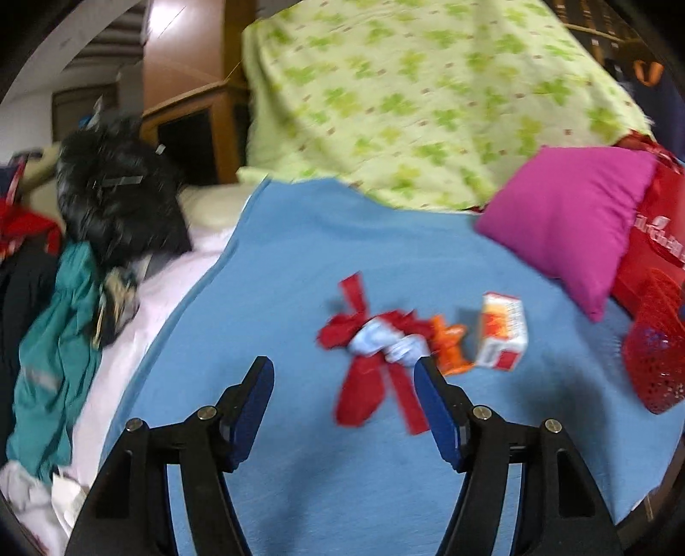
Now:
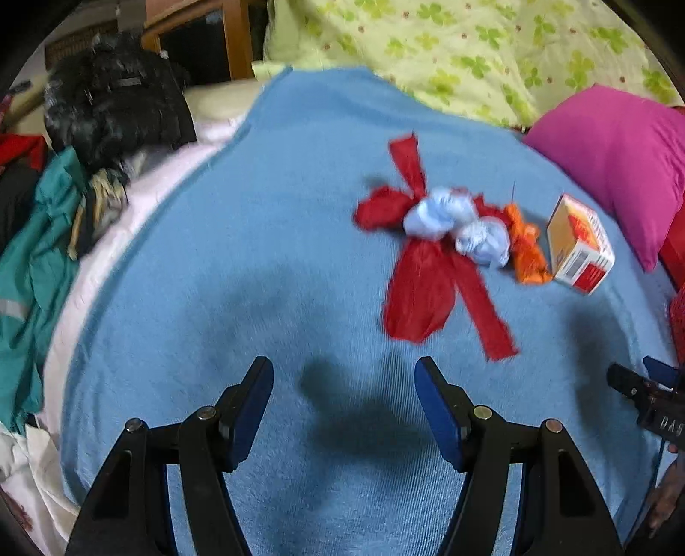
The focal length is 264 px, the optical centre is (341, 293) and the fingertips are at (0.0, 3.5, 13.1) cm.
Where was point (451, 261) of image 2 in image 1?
[384, 368]
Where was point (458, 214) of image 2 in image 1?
[384, 339]
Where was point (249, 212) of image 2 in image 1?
[240, 329]
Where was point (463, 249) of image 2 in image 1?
[391, 360]
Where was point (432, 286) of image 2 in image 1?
[370, 387]
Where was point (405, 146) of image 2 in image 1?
[352, 284]
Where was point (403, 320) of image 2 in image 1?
[349, 412]
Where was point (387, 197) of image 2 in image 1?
[339, 323]
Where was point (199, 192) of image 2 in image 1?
[202, 309]
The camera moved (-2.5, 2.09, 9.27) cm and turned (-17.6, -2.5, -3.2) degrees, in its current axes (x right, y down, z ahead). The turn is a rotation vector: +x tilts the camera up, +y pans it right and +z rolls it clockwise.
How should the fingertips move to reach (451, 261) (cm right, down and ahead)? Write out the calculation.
Same point in image 1: (384, 368)
Lens distortion: too large to triangulate
Depth by eye ≈ 18.3 cm
Right of the camera ≈ 8.2 cm
Down from the camera ≈ -2.4 cm
From the fingertips = (right, down, depth) − fingertips = (8.2, -2.4, 18.3) − (0.0, 3.5, 13.1) = (8.2, -5.9, 5.2) cm
Between the fingers? no
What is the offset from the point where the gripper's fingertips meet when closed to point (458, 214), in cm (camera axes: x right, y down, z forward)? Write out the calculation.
Same point in image 1: (384, 339)
Lens distortion: too large to triangulate
Depth by eye ≈ 15.8 cm
Right of the camera ≈ 7.9 cm
Down from the camera ≈ -5.3 cm
From the fingertips = (right, down, depth) − fingertips = (7.9, -5.3, 15.8) − (0.0, 3.5, 13.1) = (7.9, -8.8, 2.7) cm
Between the fingers? no
